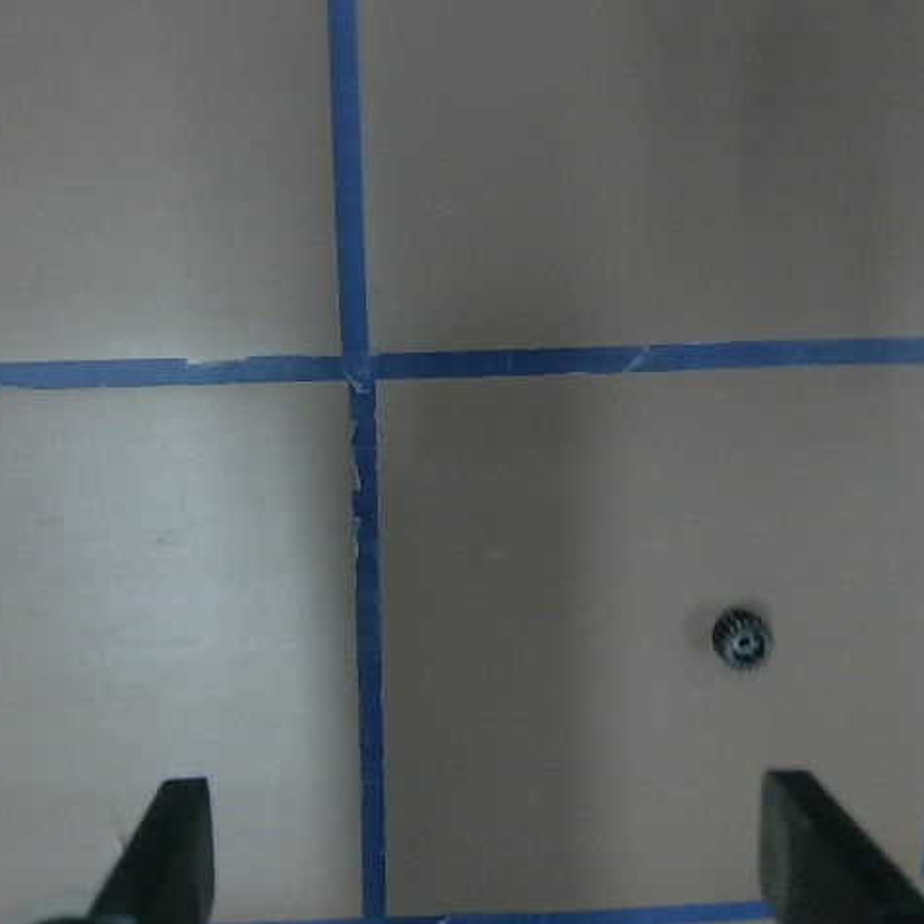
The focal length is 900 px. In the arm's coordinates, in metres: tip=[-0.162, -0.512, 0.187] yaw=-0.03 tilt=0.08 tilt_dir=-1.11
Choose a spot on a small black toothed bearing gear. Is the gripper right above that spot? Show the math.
Small black toothed bearing gear: at (742, 638)
Going straight down, the gripper lands at: (426, 527)
Gap right in the picture ≈ 0.126 m
Gap up in the picture ≈ -0.048 m
Picture right, in the arm's axes = (cos(yaw), sin(yaw)) = (cos(-0.03), sin(-0.03)) = (1.000, -0.030)
Picture up, in the arm's axes = (-sin(yaw), cos(yaw)) = (0.030, 1.000)
Move = gap right × picture right + gap up × picture up = 0.126 × (1.000, -0.030) + (-0.048) × (0.030, 1.000) = (0.125, -0.052) m
Target = tip + move = (-0.162, -0.512) + (0.125, -0.052) = (-0.037, -0.564) m
Distance to move = √(0.125² + (-0.052)²) = 0.135 m
Lined up (within 0.02 m)? 0.135 ≥ 0.02, so no
